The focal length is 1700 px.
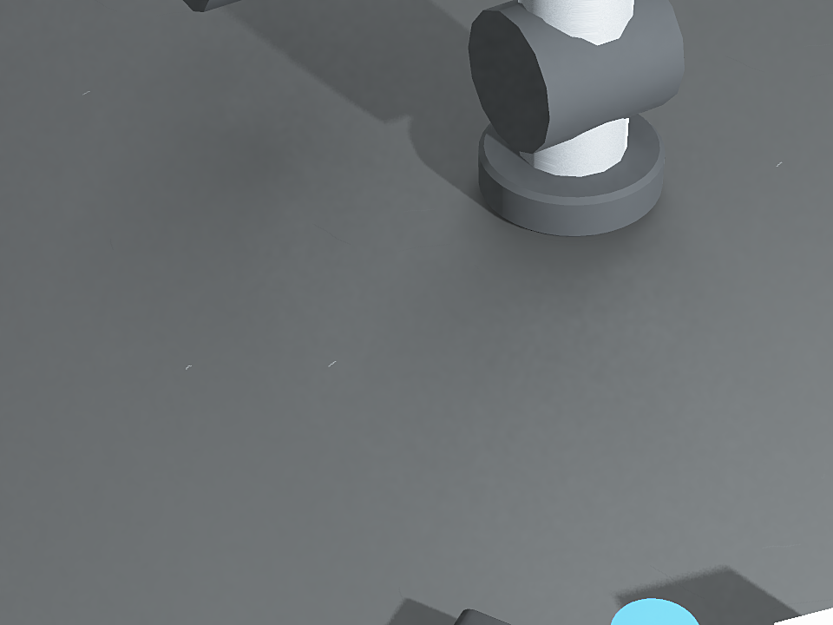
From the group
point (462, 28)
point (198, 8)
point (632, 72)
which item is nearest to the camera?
point (632, 72)

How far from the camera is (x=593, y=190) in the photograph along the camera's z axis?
1178 millimetres

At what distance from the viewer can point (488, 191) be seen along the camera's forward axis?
1.21 m

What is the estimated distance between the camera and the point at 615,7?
111.3cm

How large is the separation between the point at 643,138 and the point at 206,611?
0.49 m

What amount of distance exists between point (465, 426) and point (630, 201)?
229 millimetres

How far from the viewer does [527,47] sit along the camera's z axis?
111.2 centimetres

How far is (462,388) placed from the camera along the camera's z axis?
3.552ft

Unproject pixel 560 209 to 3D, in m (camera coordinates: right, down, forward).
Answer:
(0.100, -0.071, 1.176)

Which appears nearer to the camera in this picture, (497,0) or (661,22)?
(661,22)

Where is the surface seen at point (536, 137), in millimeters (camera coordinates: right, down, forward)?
(81, -118, 1144)

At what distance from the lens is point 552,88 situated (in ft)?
3.64

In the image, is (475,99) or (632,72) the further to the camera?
(475,99)

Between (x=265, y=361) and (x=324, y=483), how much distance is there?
11.8cm

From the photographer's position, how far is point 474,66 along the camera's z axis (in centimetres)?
118.8

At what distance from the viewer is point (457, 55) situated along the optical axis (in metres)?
1.38

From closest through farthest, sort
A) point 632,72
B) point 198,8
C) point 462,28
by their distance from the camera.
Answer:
point 632,72
point 198,8
point 462,28

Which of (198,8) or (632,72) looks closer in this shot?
(632,72)

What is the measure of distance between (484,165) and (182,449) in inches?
12.37

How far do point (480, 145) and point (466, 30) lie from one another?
211 millimetres

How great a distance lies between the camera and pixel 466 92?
1.34 meters

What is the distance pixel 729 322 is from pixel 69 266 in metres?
0.46

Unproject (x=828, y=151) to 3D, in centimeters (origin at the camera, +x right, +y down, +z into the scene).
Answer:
(30.7, -12.0, 126.5)
